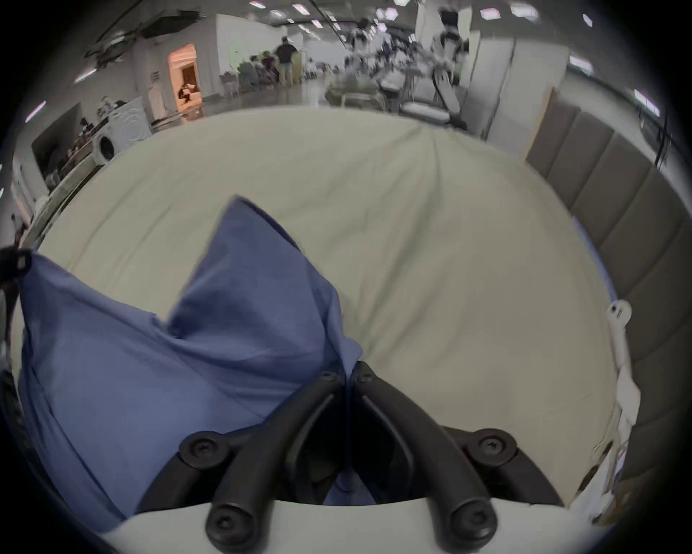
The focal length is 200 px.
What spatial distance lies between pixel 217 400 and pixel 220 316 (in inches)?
3.26

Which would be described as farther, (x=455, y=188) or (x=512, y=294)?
(x=455, y=188)

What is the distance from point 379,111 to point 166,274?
50.54 inches

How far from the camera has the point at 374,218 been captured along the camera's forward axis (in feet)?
0.70

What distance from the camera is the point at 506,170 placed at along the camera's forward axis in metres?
0.41

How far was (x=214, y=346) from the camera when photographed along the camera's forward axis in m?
0.16

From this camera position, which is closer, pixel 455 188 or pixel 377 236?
pixel 377 236

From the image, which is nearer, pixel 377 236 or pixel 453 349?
pixel 453 349

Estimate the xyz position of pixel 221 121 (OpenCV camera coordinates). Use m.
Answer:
(-0.416, -0.520, 0.469)

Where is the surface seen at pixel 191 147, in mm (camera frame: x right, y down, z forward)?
(-371, -311, 333)

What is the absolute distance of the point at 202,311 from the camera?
17.8 cm

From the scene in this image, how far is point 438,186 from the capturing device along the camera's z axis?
10.71 inches

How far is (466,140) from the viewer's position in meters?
0.51

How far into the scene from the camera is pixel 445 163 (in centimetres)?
33.5

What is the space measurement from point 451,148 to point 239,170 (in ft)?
1.59

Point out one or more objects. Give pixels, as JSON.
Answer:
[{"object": "pinched cloth", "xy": [347, 365]}]

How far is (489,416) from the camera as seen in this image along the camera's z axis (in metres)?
0.11

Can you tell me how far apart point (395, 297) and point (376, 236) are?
0.222 feet
